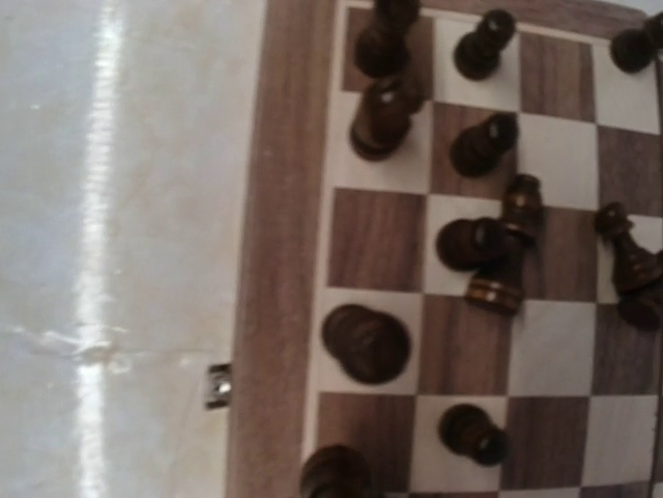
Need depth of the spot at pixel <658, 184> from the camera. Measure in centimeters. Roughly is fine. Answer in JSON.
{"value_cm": 17}
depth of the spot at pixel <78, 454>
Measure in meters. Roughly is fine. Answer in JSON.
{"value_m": 0.17}
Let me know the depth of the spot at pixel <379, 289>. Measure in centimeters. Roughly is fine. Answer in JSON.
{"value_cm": 16}
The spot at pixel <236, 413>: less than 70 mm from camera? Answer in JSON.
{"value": false}
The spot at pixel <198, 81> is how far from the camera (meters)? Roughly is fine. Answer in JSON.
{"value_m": 0.19}
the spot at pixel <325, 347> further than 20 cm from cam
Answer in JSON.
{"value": false}
